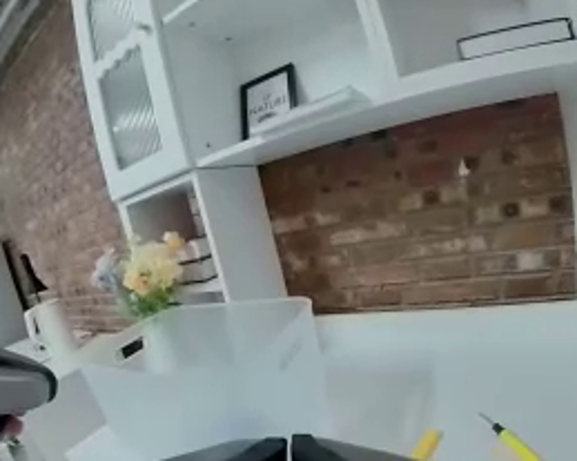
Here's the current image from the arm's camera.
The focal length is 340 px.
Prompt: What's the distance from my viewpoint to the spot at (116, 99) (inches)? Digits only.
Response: 29.7

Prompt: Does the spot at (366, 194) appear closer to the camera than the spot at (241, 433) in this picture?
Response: no

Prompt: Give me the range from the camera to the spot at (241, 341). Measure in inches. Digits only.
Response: 24.5

